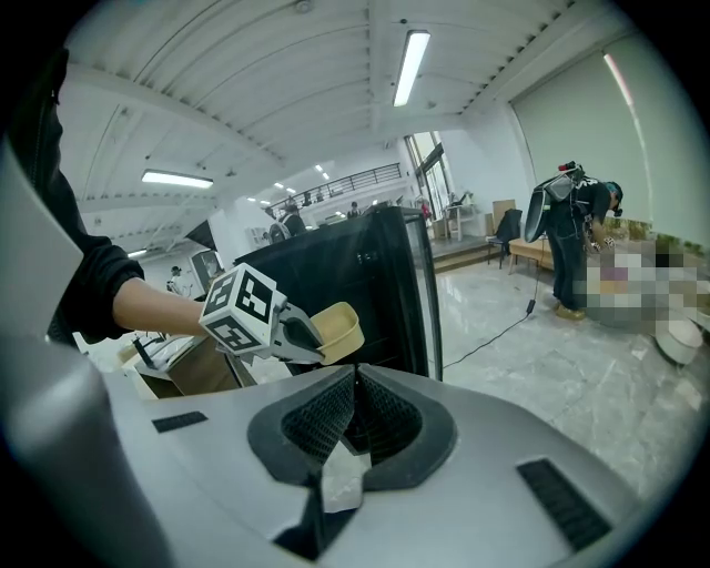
How far does the container at (338, 328) lie from the point of view of this shot?
Options: 0.4 metres | 0.2 metres | 1.1 metres | 0.7 metres
0.4 metres
I'd like to know the distance between the point at (478, 279) and the container at (338, 328).
Options: 2.5 metres | 8.7 metres | 4.6 metres
2.5 metres
Who is nearer to the camera, the point at (376, 128) or the point at (478, 279)?
Options: the point at (376, 128) | the point at (478, 279)
the point at (478, 279)
Please verify whether the lens is less than 3.3 metres from the point at (504, 236).
Options: No | Yes
Yes
Please determine how far apart the point at (455, 264) and the point at (272, 149) are.
Options: 1.8 metres | 3.8 metres | 0.8 metres
3.8 metres
